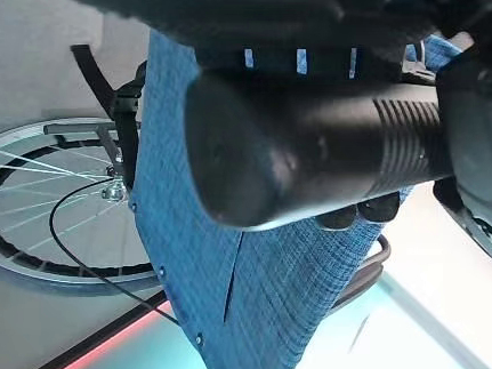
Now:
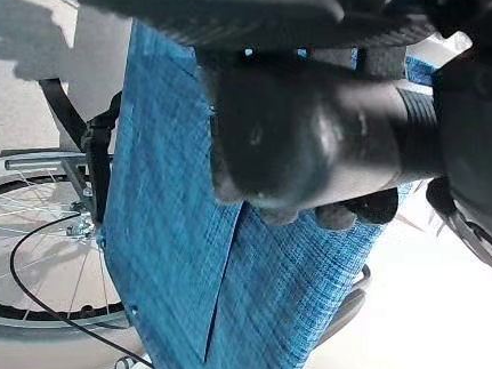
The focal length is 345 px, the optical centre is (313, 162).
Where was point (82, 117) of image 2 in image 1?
[111, 85]
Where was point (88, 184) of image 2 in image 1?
[119, 150]
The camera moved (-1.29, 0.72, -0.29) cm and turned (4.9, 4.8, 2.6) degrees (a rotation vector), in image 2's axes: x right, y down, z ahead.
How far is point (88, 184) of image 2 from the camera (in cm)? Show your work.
Match in image 1: (119, 150)
Lens distortion: small
Without the rotation = (119, 150) rotated by (-4.9, -4.8, -2.6) degrees = (79, 190)
Shift in x = 79 − 88 = -9 px, too small to triangulate
Depth ≈ 67.9 cm
